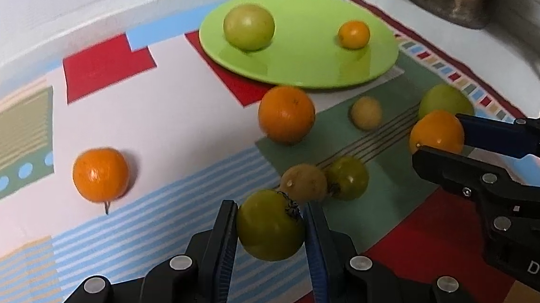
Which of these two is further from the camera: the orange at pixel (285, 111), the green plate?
green plate
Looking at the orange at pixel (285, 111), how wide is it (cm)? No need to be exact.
4
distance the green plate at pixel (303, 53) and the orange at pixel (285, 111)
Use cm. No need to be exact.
12
